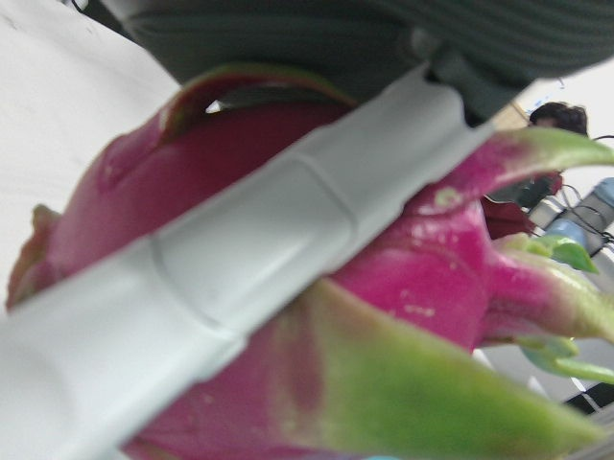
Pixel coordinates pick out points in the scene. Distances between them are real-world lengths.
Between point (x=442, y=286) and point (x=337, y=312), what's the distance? Close to 0.9 inches.
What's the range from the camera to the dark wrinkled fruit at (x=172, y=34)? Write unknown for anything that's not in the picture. unknown
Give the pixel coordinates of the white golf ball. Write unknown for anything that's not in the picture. unknown
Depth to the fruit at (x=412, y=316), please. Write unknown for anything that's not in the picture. That's 3.2 inches.
